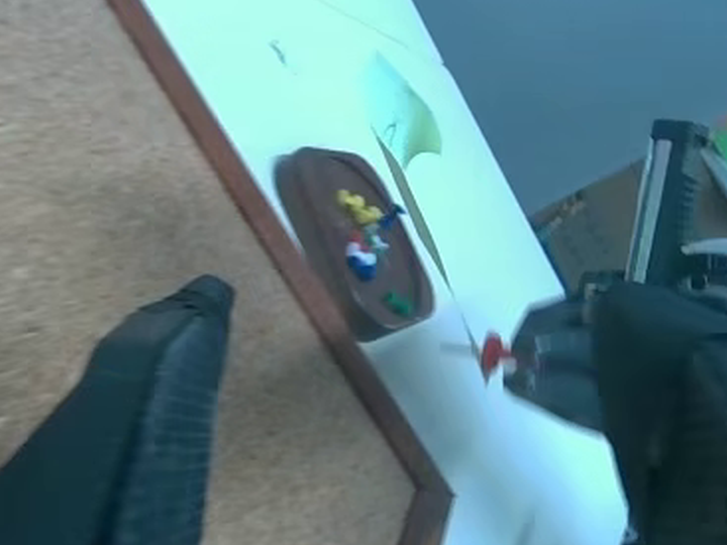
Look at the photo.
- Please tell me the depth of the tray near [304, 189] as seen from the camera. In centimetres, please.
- 33.2cm
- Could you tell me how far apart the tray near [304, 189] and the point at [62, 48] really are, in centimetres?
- 13.0cm
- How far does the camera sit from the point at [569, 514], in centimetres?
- 45.6cm
